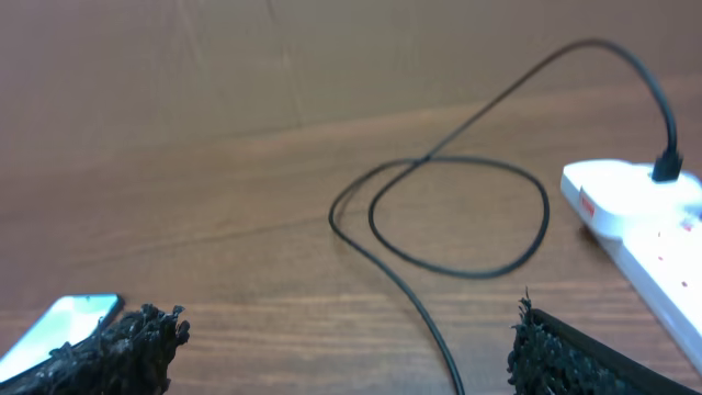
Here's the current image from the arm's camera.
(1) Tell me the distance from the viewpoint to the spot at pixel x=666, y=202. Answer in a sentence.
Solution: Measured from the camera, the spot at pixel x=666, y=202 is 23.9 cm away.
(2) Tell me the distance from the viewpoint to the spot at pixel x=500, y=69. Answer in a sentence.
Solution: The spot at pixel x=500, y=69 has a depth from the camera of 54.2 cm.
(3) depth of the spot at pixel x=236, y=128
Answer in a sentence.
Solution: Relative to the camera, the spot at pixel x=236, y=128 sits at a depth of 63.9 cm.
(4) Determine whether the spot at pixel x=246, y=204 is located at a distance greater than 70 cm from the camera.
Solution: no
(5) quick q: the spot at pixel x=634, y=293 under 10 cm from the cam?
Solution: no
